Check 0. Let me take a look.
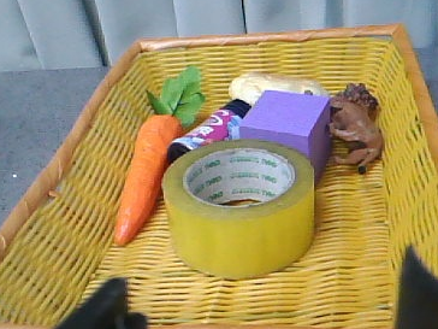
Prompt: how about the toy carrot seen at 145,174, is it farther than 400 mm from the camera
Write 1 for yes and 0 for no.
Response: 1

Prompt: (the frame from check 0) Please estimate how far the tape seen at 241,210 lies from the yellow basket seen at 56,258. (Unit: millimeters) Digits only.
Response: 130

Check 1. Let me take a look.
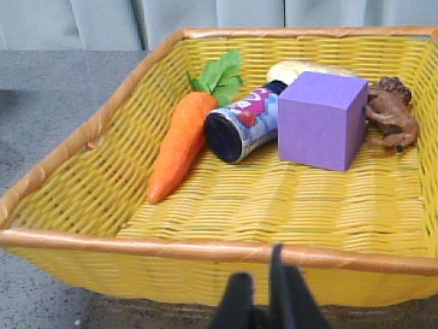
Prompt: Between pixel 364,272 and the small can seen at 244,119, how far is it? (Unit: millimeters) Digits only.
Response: 228

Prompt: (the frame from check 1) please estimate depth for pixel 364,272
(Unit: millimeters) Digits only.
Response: 289

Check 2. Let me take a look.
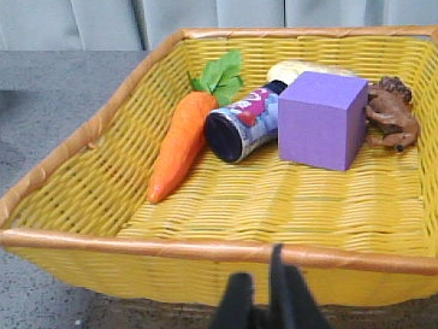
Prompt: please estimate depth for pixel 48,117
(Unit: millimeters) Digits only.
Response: 646

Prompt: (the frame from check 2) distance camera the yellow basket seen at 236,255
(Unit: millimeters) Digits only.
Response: 294

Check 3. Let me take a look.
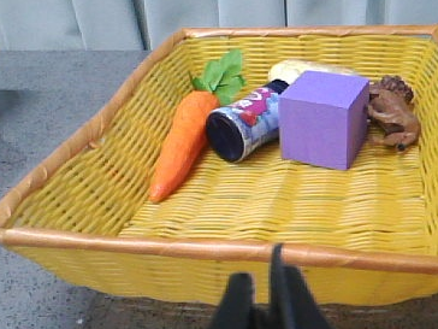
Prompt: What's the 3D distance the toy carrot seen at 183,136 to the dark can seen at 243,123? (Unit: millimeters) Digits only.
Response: 52

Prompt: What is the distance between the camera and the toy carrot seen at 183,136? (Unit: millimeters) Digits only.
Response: 500

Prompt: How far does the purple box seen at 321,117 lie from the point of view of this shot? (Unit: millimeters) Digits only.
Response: 468

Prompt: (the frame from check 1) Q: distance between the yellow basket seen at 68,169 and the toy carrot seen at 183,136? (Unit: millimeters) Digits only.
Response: 113

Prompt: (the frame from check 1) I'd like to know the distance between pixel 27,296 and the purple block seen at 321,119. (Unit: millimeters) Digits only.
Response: 250

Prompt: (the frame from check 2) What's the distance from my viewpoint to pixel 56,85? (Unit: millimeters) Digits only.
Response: 721

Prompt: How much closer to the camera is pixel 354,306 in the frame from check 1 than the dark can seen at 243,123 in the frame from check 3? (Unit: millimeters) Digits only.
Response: 154

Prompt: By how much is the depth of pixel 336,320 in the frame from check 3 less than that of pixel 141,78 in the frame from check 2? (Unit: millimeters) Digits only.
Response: 193

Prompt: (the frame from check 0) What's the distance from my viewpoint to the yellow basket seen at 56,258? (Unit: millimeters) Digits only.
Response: 412

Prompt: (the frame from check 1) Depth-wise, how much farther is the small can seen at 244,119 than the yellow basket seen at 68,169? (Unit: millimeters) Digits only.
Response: 74

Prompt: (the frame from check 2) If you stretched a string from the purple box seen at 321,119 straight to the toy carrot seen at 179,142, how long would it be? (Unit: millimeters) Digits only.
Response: 119

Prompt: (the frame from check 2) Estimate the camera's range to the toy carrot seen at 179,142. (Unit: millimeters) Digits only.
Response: 495

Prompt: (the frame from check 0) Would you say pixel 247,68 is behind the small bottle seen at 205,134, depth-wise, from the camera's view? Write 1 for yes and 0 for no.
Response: 1

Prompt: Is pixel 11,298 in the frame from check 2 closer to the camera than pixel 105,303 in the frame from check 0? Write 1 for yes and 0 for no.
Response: 0

